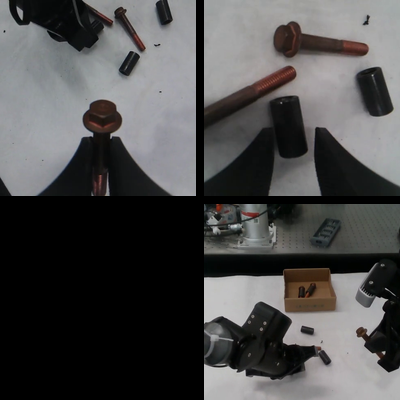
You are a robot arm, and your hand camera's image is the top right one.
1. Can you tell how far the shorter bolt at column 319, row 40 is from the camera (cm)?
12.3 cm.
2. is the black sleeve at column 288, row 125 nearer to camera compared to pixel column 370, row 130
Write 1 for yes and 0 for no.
1
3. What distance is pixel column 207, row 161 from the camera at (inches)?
4.1 in.
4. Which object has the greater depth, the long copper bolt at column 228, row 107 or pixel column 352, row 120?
Pixel column 352, row 120.
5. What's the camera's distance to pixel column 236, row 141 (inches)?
4.4 in.
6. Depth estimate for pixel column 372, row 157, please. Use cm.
16.6 cm.
